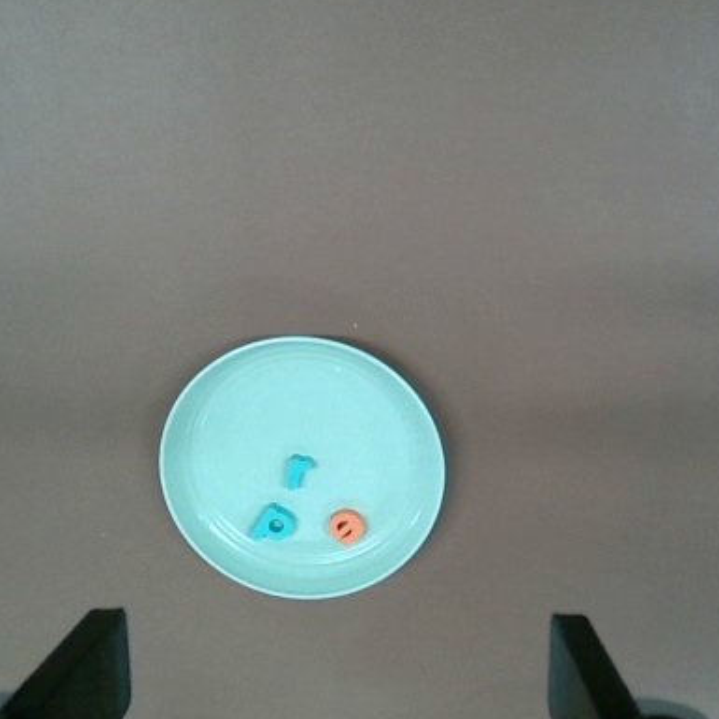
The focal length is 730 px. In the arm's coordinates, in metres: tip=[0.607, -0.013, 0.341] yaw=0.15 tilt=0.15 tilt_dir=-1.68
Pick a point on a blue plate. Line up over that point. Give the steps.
Blue plate: pixel (303, 411)
Spot straight below the gripper: (391, 326)
Gap right in the image ~ -0.062 m
Gap up in the image ~ -0.059 m
Image right, in the arm's axes = (cos(yaw), sin(yaw)) = (cos(0.15), sin(0.15)) = (0.989, 0.149)
Image up, in the arm's axes = (-sin(yaw), cos(yaw)) = (-0.149, 0.989)
Move = gap right * image right + gap up * image up = -0.062 * (0.989, 0.149) + (-0.059) * (-0.149, 0.989) = (-0.053, -0.068) m
New position = tip + move = (0.607, -0.013) + (-0.053, -0.068) = (0.554, -0.081) m
Length of the move = sqrt((-0.053)**2 + (-0.068)**2) = 0.086 m
Already lined up (within 0.02 m)? 0.086 >= 0.02, so no
